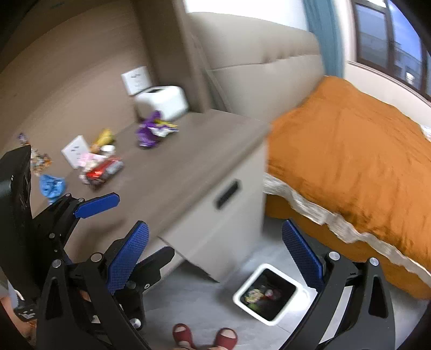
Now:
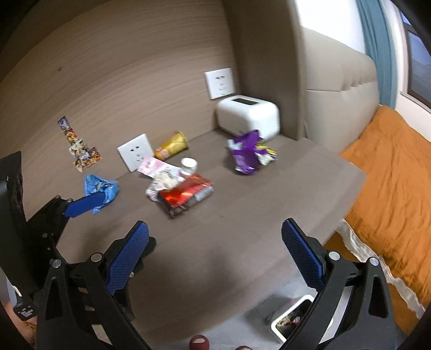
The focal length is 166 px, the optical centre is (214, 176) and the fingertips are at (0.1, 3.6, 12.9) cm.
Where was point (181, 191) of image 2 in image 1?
[98, 168]
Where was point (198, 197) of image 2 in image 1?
[110, 171]
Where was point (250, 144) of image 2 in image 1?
[149, 122]
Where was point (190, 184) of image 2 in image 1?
[105, 162]
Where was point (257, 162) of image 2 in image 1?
[153, 135]
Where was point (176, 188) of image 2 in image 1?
[95, 167]
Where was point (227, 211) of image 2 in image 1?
[132, 177]
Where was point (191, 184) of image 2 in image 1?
[106, 162]
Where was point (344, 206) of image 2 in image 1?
[235, 154]
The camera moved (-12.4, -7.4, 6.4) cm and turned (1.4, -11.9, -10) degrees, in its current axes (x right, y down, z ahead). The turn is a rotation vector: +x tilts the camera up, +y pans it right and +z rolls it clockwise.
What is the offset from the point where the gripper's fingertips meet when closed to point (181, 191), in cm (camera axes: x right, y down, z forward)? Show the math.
Match in image 1: (98, 168)
Lens distortion: too large to triangulate
Depth by eye ≈ 28.0 cm
Right of the camera ≈ -5.8 cm
Down from the camera ≈ 2.5 cm
From the fingertips = (right, down, depth) − fingertips = (-5.8, 2.5, 28.0) − (0.1, 3.6, 12.9) = (-5.9, -1.1, 15.1) cm
Between the fingers? no
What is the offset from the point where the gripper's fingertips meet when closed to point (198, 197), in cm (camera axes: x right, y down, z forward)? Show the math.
Match in image 1: (110, 171)
Lens distortion: too large to triangulate
Depth by eye ≈ 29.2 cm
Right of the camera = (x − centre x) × depth / focal length = (198 − 214) × 29.2 / 166 = -2.8 cm
Down from the camera = (y − centre y) × depth / focal length = (197 − 176) × 29.2 / 166 = 3.7 cm
From the fingertips = (right, down, depth) − fingertips = (-2.8, 3.7, 29.2) − (0.1, 3.6, 12.9) = (-2.9, 0.1, 16.3) cm
Between the fingers? no
